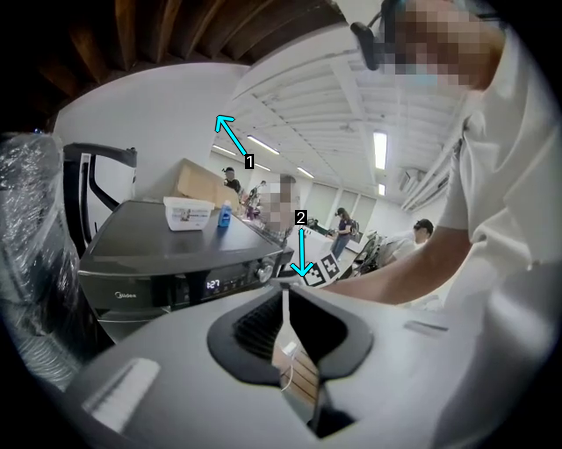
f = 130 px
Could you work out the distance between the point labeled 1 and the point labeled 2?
1930 mm

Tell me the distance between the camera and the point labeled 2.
299 mm

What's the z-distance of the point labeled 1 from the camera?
1289 mm

